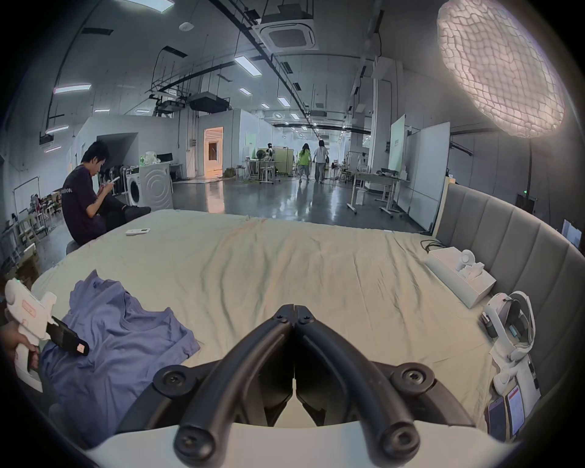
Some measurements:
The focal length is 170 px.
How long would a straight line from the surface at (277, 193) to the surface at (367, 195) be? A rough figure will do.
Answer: 2.7m
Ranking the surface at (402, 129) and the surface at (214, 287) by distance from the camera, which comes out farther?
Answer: the surface at (402, 129)
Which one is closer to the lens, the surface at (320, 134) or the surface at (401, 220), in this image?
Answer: the surface at (401, 220)
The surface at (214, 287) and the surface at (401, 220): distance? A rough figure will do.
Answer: 3.3m
